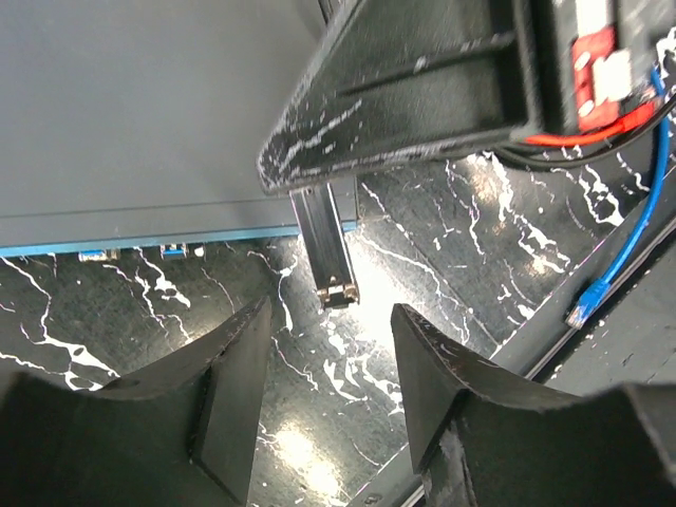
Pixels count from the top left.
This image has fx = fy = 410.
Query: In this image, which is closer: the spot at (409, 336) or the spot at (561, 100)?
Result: The spot at (561, 100)
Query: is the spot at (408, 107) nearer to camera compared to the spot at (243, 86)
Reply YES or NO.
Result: YES
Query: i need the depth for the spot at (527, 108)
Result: Roughly 9.8 cm
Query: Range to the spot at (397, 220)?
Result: Roughly 29.0 cm
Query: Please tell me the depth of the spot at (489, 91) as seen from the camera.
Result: Roughly 10.7 cm
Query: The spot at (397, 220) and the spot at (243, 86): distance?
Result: Roughly 13.2 cm
